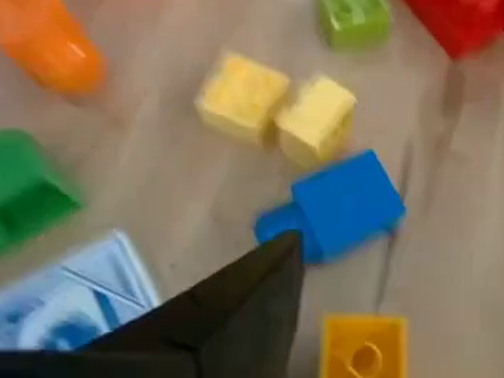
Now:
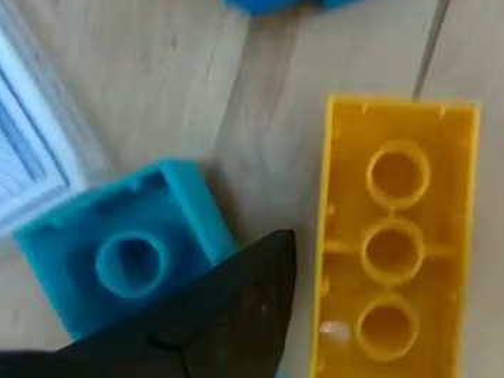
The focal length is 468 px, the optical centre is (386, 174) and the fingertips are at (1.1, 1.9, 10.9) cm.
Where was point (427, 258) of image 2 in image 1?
out of view
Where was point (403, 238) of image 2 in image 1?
out of view
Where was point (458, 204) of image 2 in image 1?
[400, 376]
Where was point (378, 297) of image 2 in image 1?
out of view
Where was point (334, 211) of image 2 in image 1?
out of view
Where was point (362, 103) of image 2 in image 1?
[344, 320]
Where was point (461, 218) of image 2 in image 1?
out of view
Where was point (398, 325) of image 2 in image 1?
out of view
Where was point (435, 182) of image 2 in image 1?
[386, 364]
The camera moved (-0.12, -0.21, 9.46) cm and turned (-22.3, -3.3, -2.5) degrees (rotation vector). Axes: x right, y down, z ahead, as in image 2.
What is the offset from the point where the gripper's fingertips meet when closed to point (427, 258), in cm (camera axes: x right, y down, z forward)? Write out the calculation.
Same point in image 1: out of view, so can't triangulate
Estimated depth ≈ 10.0 cm
Right of the camera = (x - centre x) · depth / focal length = (427 - 386) · 10.0 / 468 = 0.9 cm
Down from the camera = (y - centre y) · depth / focal length = (258 - 174) · 10.0 / 468 = 1.8 cm
Offset = (right, down, depth) - fingertips = (0.9, 1.8, 10.0) - (1.1, 1.9, 10.9) = (-0.2, -0.1, -0.9) cm
If I closed now, would that point be between the fingertips? yes
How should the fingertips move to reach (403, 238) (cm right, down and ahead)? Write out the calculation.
Same point in image 1: out of view, so can't triangulate
Estimated depth ≈ 9.9 cm
Right of the camera = (x - centre x) · depth / focal length = (403 - 386) · 9.9 / 468 = 0.4 cm
Down from the camera = (y - centre y) · depth / focal length = (238 - 174) · 9.9 / 468 = 1.4 cm
Offset = (right, down, depth) - fingertips = (0.4, 1.4, 9.9) - (1.1, 1.9, 10.9) = (-0.7, -0.5, -1.0) cm
If I closed now, would that point be between the fingertips? yes
